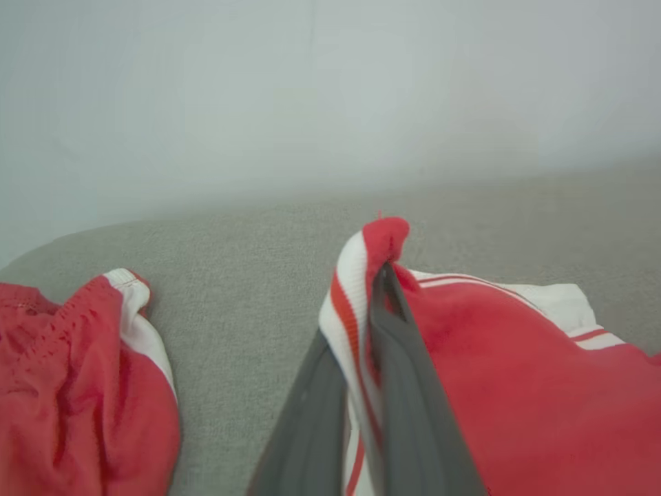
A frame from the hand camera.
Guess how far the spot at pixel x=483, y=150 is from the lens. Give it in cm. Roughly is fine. 43 cm.
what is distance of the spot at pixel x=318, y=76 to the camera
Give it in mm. 366 mm.
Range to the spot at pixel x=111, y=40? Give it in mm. 334 mm.
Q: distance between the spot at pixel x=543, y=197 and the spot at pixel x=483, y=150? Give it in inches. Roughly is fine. 6 in.
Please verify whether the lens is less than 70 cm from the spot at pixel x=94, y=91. Yes.
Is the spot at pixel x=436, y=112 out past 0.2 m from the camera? Yes.
